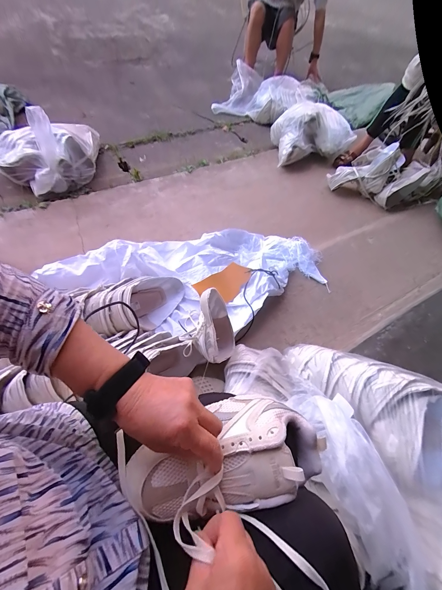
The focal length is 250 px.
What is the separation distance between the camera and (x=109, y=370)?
264 mm

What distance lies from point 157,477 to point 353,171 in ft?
4.969

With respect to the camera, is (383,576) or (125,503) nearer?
(125,503)

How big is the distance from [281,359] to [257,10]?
240.8cm

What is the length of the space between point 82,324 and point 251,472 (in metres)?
0.245

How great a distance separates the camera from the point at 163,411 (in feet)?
0.819

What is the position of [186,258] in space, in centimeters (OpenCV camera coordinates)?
(-13.2, -13.9, 97.1)

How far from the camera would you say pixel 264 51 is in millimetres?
2121

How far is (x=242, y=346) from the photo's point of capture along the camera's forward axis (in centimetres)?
73.1

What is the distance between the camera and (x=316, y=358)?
662mm

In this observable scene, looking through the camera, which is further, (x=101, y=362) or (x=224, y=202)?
(x=224, y=202)

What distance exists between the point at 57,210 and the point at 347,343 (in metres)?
1.254

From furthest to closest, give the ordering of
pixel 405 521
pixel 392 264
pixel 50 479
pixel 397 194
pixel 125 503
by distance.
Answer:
pixel 397 194, pixel 392 264, pixel 405 521, pixel 125 503, pixel 50 479

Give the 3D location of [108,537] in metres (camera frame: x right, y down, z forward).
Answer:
(-0.110, 0.238, 0.250)

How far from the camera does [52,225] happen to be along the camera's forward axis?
1.019 meters

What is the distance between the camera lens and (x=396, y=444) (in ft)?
1.673

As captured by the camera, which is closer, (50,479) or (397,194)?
(50,479)

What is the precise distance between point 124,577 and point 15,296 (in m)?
0.280

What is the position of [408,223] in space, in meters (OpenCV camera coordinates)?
(0.902, -0.342, 1.223)

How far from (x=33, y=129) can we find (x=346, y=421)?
1442 mm

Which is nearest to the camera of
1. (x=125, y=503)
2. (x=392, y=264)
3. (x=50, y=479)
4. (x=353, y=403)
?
(x=50, y=479)

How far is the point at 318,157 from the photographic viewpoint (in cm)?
152.9

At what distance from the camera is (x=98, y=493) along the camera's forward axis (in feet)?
0.878
